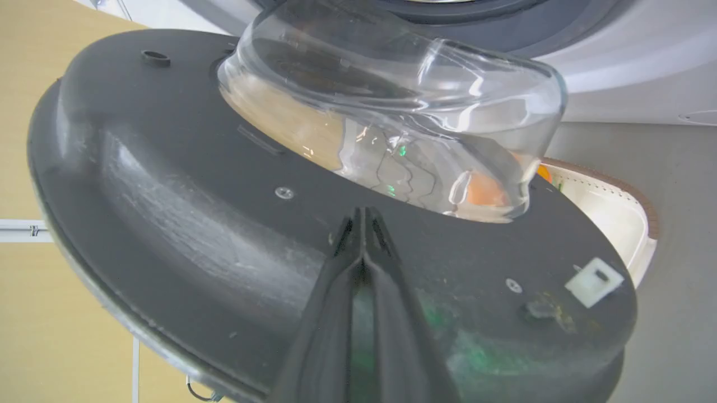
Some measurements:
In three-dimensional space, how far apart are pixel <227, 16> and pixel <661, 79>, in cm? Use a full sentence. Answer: A straight line from pixel <227, 16> to pixel <661, 79> would be 48.1 cm long.
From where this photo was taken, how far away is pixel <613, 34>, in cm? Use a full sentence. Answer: The depth of pixel <613, 34> is 23.0 cm.
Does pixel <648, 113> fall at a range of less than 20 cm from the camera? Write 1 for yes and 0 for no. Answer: 0
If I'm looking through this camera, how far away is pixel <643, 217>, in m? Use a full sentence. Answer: The depth of pixel <643, 217> is 0.372 m.
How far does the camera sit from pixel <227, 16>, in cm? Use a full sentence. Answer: Pixel <227, 16> has a depth from the camera of 33.7 cm.
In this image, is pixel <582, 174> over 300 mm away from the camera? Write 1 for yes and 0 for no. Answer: 1
